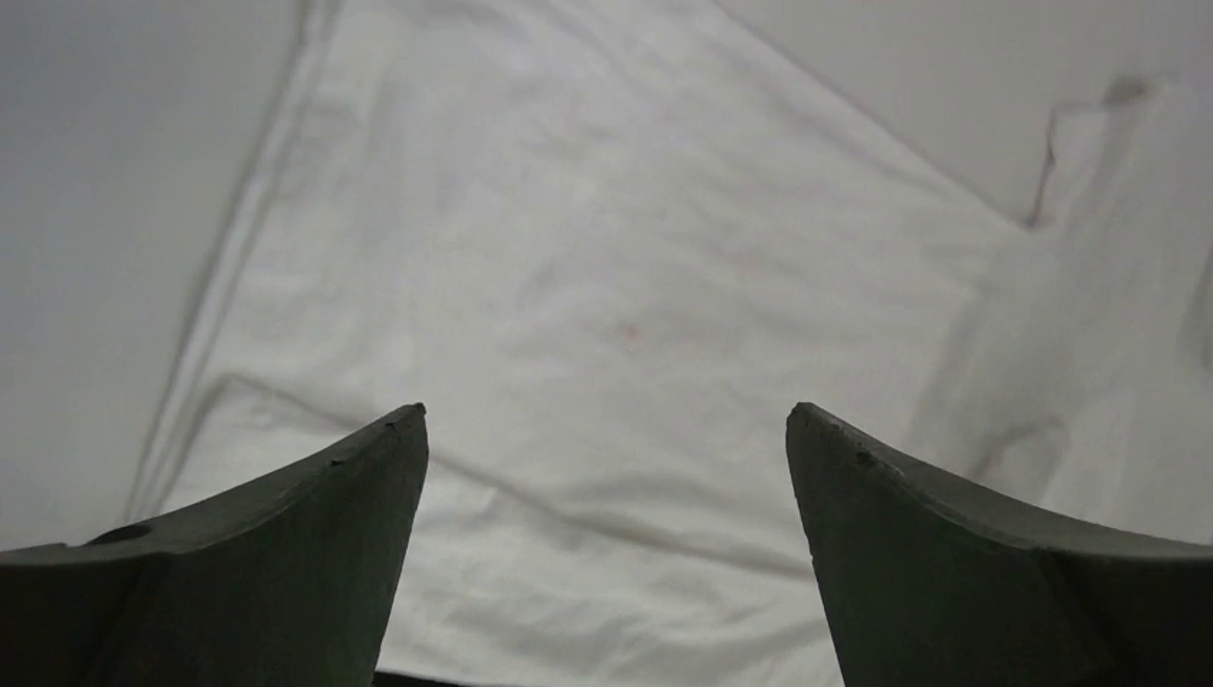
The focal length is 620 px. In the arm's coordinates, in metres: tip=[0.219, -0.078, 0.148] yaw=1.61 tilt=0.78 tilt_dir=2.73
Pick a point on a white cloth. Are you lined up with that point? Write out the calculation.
White cloth: at (604, 244)
Where the gripper would land, going straight down: (483, 334)
Offset right in the picture ~ 0.060 m
Offset up in the picture ~ 0.040 m
Picture right, in the arm's axes = (cos(yaw), sin(yaw)) = (cos(1.61), sin(1.61)) = (-0.039, 0.999)
Picture up, in the arm's axes = (-sin(yaw), cos(yaw)) = (-0.999, -0.039)
Move = offset right * picture right + offset up * picture up = 0.060 * (-0.039, 0.999) + 0.040 * (-0.999, -0.039) = (-0.042, 0.058) m
Goal = tip + move = (0.219, -0.078) + (-0.042, 0.058) = (0.177, -0.020) m
Distance to move = sqrt((-0.042)**2 + 0.058**2) = 0.072 m
Lined up (within 0.02 m)? 0.072 >= 0.02, so no
